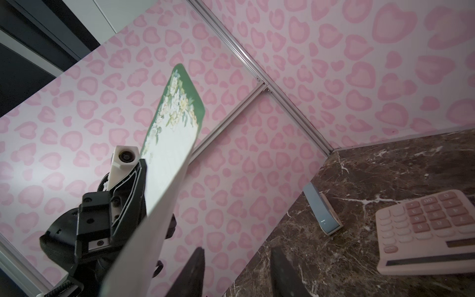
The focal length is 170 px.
**So that the arms' paths don't cross, which object should the right-hand arm in the image handle, the calculator or the grey-blue block located at (x=330, y=225)?**
The calculator.

**To narrow the gap between the grey-blue block located at (x=330, y=225) and the calculator by nudging only the calculator, which side of the calculator do you touch, left or right, in the camera's view?**
Right.

**If a radar at the camera scanned the scene, which of the grey-blue block located at (x=330, y=225) or the calculator would give the shorter echo delay?**
The calculator.

